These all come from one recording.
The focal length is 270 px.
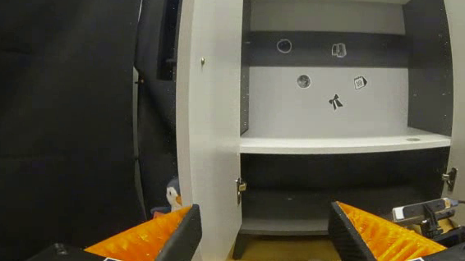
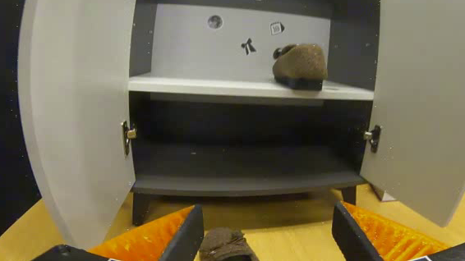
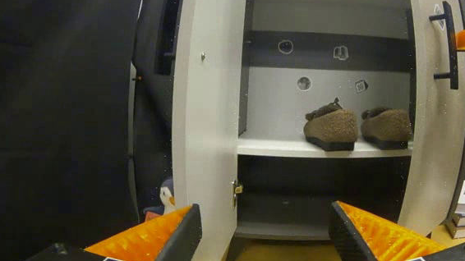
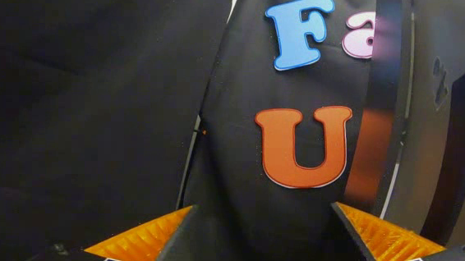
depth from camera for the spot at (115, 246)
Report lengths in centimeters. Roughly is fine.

approx. 10 centimeters

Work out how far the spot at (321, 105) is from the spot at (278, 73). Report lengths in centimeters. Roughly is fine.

approx. 20 centimeters

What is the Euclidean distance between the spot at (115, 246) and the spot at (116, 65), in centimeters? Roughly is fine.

approx. 58 centimeters

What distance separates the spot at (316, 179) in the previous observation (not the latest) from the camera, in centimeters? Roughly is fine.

approx. 75 centimeters

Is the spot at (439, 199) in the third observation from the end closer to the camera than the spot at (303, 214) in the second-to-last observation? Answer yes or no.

yes

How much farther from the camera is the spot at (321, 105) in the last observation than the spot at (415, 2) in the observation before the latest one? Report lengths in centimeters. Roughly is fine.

59 centimeters

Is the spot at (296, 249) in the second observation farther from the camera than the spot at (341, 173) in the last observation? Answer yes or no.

no

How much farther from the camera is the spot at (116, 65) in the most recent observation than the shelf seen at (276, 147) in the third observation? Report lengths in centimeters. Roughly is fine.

8 centimeters

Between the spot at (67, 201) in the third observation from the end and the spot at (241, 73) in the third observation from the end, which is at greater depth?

the spot at (241, 73) in the third observation from the end

